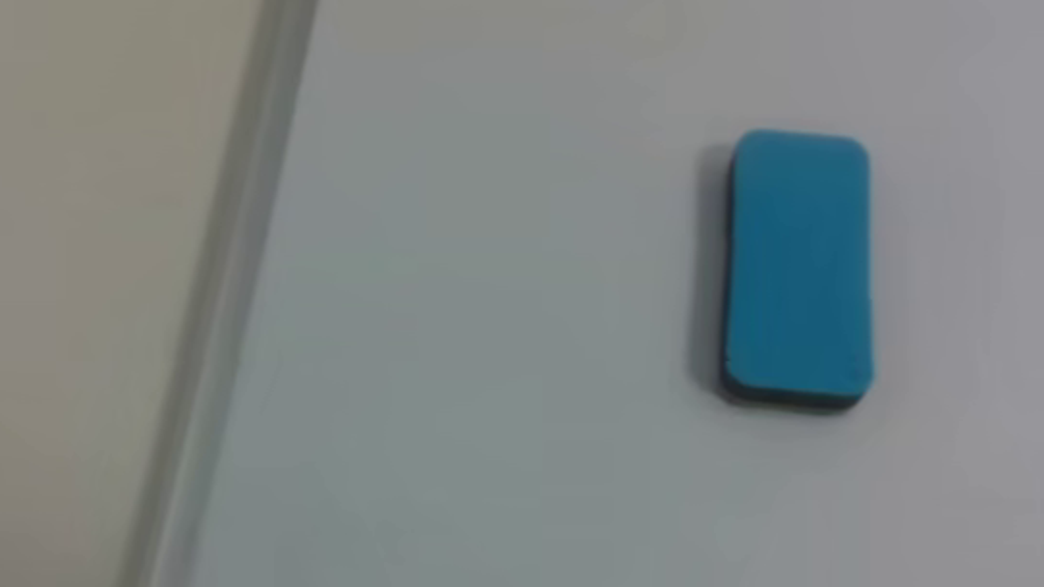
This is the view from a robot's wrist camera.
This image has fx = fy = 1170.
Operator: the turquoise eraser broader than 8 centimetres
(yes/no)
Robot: No
